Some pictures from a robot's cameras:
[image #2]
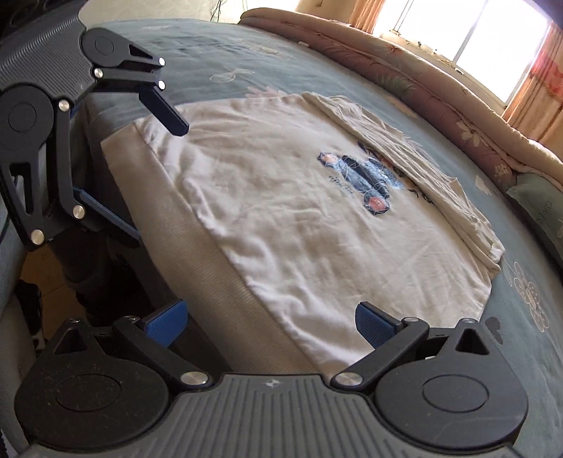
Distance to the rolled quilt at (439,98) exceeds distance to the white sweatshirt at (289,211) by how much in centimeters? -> 53.2
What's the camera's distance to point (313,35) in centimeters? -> 97.5
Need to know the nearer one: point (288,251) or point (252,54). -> point (288,251)
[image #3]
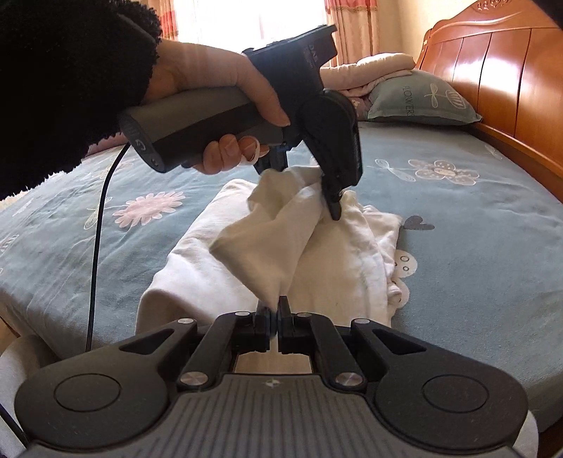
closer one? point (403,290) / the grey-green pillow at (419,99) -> point (403,290)
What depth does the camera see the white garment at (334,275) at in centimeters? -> 19.8
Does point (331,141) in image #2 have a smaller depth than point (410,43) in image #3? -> yes
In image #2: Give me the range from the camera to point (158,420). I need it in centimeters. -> 4.1
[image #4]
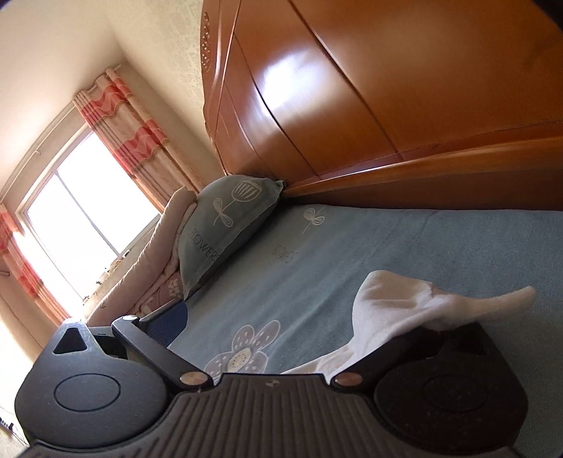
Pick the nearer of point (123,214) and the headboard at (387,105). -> headboard at (387,105)
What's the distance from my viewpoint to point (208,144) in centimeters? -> 227.1
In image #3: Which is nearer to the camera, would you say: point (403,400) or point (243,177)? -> point (403,400)
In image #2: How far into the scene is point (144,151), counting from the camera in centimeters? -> 21.7
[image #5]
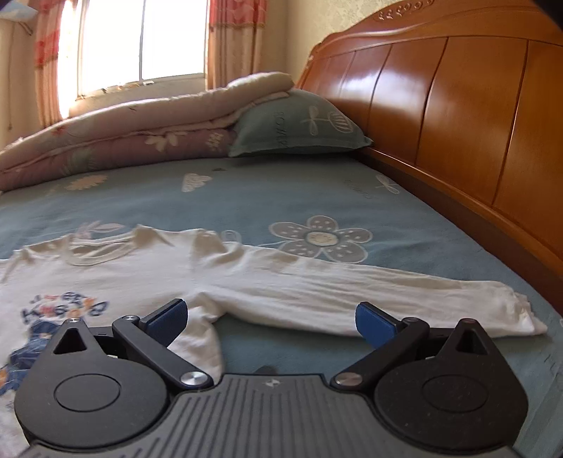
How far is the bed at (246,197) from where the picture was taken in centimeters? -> 52.8
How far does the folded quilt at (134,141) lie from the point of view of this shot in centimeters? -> 77.8
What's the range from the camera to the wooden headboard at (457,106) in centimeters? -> 41.5
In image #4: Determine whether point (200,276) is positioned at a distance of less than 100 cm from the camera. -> yes
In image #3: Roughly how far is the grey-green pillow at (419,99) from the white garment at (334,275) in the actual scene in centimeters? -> 87.4
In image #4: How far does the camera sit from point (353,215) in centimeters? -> 42.2
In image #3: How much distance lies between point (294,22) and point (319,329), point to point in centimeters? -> 292.4
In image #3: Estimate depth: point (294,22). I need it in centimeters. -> 195.0
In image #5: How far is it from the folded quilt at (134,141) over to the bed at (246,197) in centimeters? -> 56.2
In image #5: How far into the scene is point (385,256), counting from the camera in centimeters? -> 35.0
